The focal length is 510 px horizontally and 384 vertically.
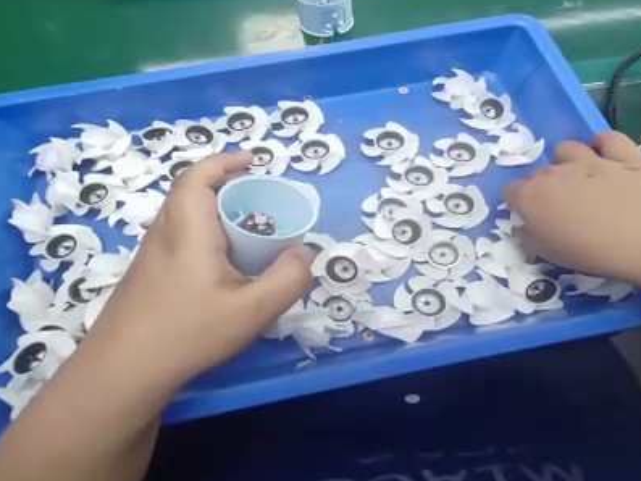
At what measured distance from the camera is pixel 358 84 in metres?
0.413

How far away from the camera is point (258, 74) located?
0.397 meters

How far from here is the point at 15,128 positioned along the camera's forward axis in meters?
0.408

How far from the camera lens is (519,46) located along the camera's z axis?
0.365m

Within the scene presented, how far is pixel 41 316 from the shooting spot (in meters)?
0.376

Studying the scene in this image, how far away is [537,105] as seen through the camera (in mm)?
381

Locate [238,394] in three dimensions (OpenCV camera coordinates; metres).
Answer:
(-0.042, 0.104, 0.305)

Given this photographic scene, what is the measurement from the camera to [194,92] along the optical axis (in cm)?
40.4

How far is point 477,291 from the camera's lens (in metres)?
0.361

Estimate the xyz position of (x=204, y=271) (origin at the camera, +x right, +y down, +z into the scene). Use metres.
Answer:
(-0.049, 0.016, 0.230)

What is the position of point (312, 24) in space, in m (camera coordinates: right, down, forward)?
(-0.008, -0.273, 0.444)

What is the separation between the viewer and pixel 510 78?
1.290ft
